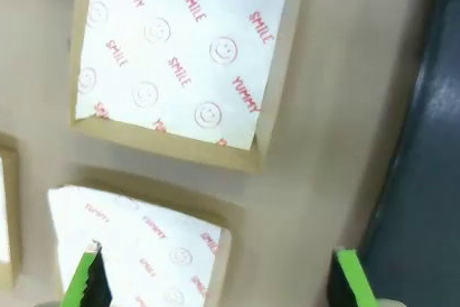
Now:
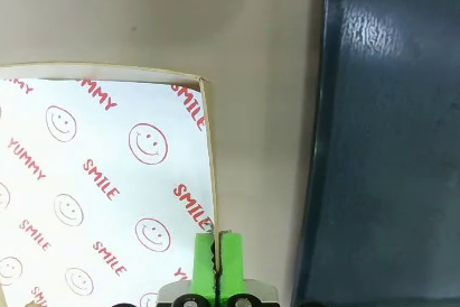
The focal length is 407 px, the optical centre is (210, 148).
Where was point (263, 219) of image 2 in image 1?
[295, 251]
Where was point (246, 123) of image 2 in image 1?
[304, 124]
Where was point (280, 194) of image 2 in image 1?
[324, 223]
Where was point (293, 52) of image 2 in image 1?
[381, 44]
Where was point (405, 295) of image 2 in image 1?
out of view
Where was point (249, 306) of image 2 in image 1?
on the gripper
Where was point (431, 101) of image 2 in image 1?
out of view
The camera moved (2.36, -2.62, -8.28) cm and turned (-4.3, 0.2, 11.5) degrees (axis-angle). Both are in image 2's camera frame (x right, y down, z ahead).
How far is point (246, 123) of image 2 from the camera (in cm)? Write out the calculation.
In image 1: (304, 124)
Lens distortion: small
With the camera's turn undone = (304, 124) rotated by (4.3, -0.2, -11.5) degrees = (294, 75)
Shift in x = 294 − 246 = 48 px
Pixels from centre = 294 − 210 = 84 px
Depth = (focal length × move right − pixels from centre × move ahead) ÷ shift = (407 × 2.36 − 84 × (-8.28)) ÷ 48 = (960.52 − (-695.52)) ÷ 48 = 1656.04 ÷ 48 = 34.5 cm
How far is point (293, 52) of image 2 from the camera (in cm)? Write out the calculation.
In image 1: (381, 44)
Lens distortion: too large to triangulate
Estimated depth ≈ 31.1 cm
